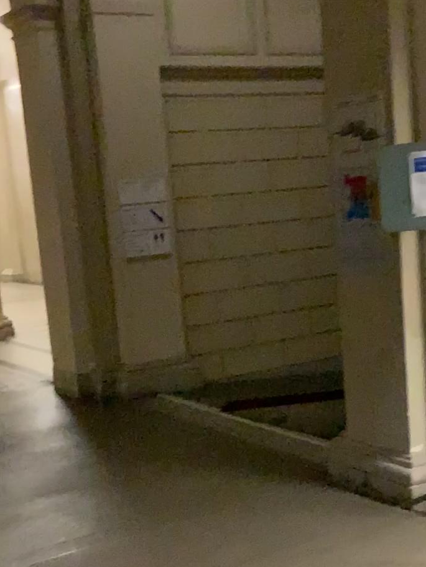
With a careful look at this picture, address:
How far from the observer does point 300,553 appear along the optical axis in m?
4.43

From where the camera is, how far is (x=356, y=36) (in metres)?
5.03

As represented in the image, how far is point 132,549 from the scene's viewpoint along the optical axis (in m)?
4.67

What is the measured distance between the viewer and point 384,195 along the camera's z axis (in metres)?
4.88
